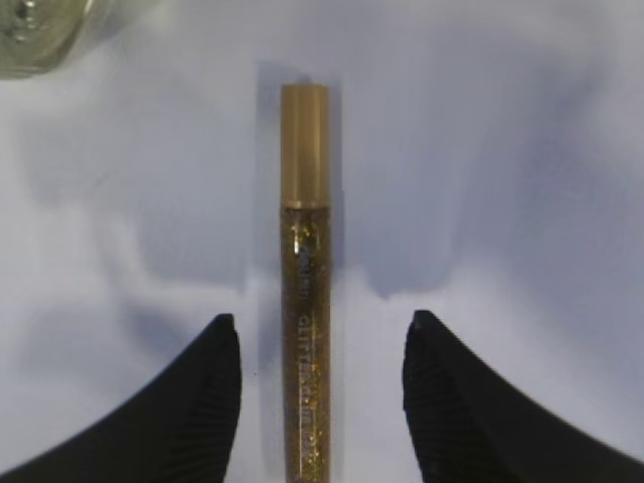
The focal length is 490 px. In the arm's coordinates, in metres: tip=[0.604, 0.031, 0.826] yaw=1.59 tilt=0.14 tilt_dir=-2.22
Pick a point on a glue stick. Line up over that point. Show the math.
Glue stick: pixel (304, 282)
Where the gripper would land: (325, 294)
Gap right in the picture ≈ -0.006 m
Gap up in the picture ≈ 0.004 m
Picture right, in the arm's axes = (cos(yaw), sin(yaw)) = (cos(1.59), sin(1.59)) = (-0.019, 1.000)
Picture up, in the arm's axes = (-sin(yaw), cos(yaw)) = (-1.000, -0.019)
Move = gap right × picture right + gap up × picture up = -0.006 × (-0.019, 1.000) + 0.004 × (-1.000, -0.019) = (-0.004, -0.006) m
New position = tip + move = (0.604, 0.031) + (-0.004, -0.006) = (0.600, 0.025) m
Distance to move = √((-0.004)² + (-0.006)²) = 0.007 m
Lined up already (within 0.02 m)? 0.007 < 0.02, so yes
